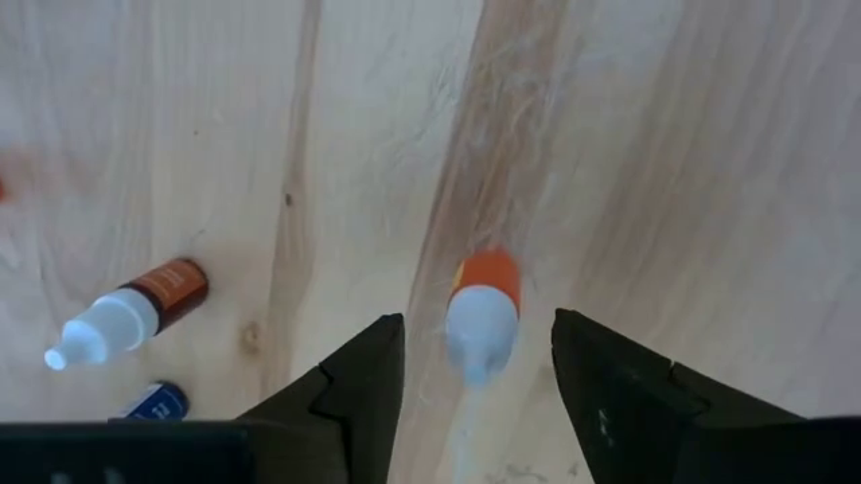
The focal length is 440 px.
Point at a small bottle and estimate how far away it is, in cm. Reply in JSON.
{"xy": [132, 313], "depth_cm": 12.0}
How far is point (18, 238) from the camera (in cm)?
16.0
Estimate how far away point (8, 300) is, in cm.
17.2
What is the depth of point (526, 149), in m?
0.114
